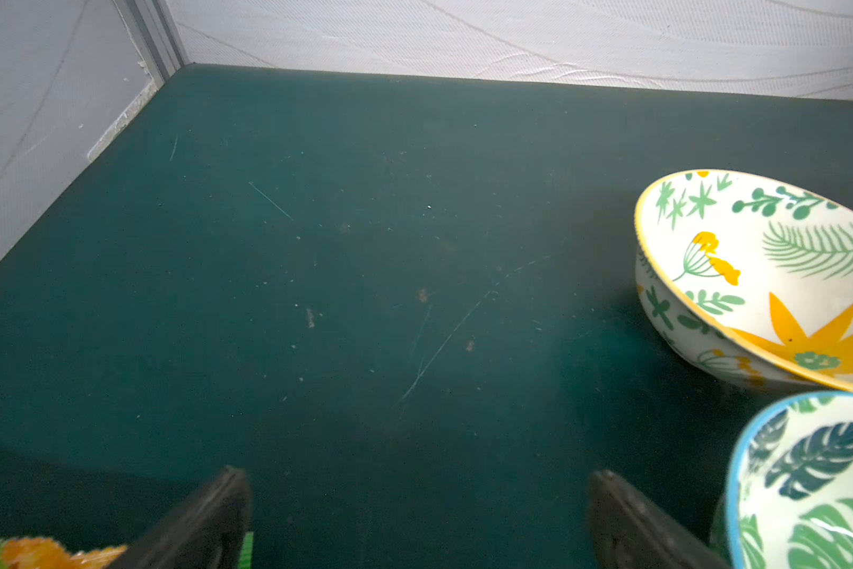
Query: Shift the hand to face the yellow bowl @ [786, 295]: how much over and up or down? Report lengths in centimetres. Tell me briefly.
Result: 19.2 centimeters right and 0.1 centimeters up, then it's aligned.
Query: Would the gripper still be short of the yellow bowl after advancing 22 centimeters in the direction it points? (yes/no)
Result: no
